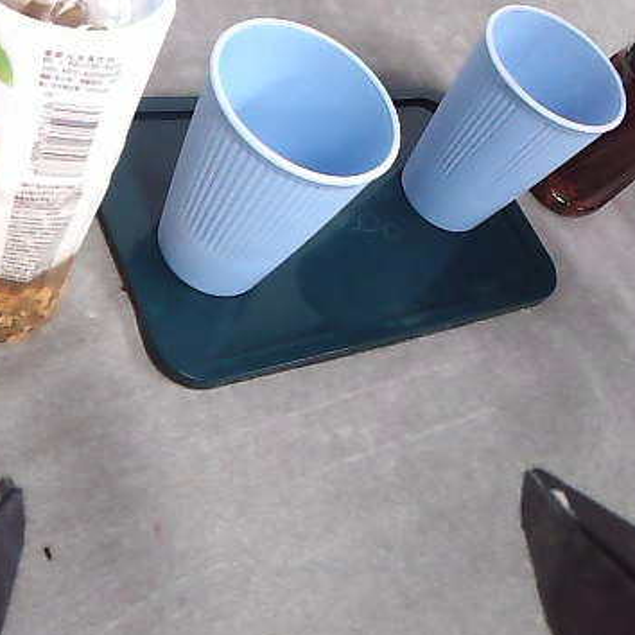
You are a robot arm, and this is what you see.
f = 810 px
the bottle at pixel (52,9) alignment move from the gripper's centerline (inches; positive means left and down) ... +2, -3
forward gap from the jaw tips along the gripper's axis to the bottle at pixel (52,9) (inches) ... 5
the tray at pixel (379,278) forward offset from the jaw tips along the gripper's axis (inches) ... 12
